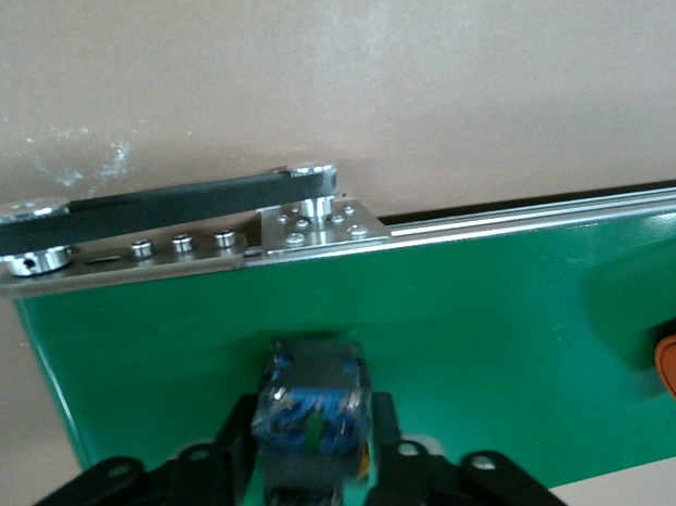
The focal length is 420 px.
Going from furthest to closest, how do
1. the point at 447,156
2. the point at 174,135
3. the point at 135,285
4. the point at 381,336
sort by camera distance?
the point at 447,156
the point at 174,135
the point at 381,336
the point at 135,285

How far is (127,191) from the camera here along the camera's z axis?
0.650 feet

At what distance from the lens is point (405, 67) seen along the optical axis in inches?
8.03

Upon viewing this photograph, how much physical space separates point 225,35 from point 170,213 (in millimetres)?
89

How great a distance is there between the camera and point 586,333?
0.621ft

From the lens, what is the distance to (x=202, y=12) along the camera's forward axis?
0.18m

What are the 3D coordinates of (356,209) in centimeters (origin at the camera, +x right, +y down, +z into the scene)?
(0.9, -2.0, 19.9)

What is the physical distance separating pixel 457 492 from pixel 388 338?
0.07 metres

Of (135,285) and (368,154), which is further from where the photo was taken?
(368,154)

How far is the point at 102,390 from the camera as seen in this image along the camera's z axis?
0.16m

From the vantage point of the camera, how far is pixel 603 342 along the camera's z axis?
0.634 ft

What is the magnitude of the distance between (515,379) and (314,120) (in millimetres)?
154

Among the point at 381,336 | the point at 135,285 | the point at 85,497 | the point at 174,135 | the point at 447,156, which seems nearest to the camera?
the point at 85,497

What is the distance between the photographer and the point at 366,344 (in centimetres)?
16.9

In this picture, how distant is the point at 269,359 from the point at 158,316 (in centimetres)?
4.2

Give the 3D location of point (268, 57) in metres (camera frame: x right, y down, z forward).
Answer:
(-0.031, -0.089, 0.191)

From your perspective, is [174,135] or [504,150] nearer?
[174,135]

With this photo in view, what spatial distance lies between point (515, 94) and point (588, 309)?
4.53 inches

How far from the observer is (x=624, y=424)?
8.42 inches

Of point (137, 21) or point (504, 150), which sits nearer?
point (137, 21)

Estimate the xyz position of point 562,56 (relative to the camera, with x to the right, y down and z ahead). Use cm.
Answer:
(11.7, -10.2, 21.7)

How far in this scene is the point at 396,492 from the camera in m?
0.09

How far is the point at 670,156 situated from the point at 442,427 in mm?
214
